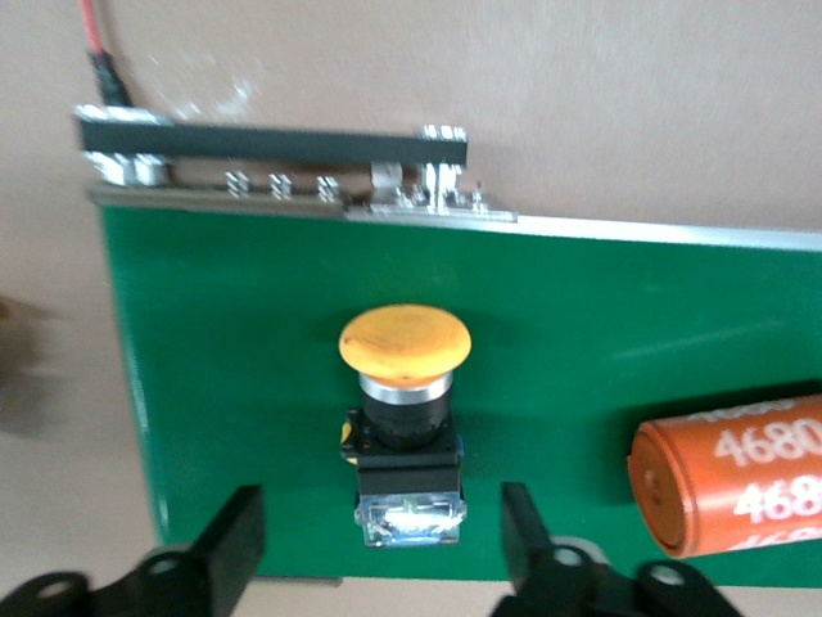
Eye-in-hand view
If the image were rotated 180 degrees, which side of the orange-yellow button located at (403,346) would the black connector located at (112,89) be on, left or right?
Right.
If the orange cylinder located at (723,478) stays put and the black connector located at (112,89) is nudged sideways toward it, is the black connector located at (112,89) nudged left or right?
Right.
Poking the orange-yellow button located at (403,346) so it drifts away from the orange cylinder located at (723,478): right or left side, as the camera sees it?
Right.
